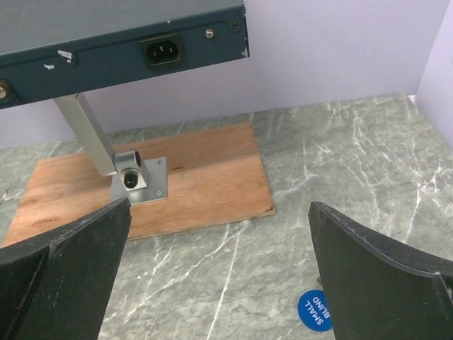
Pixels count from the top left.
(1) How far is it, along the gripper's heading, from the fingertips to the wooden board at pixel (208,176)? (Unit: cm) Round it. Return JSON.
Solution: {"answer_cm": 25}
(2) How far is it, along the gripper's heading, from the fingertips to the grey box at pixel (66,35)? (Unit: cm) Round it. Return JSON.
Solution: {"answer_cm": 15}
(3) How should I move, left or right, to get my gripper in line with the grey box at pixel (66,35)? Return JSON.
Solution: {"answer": "left"}
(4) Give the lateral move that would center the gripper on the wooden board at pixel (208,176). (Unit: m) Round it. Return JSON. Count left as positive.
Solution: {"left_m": 0.03}
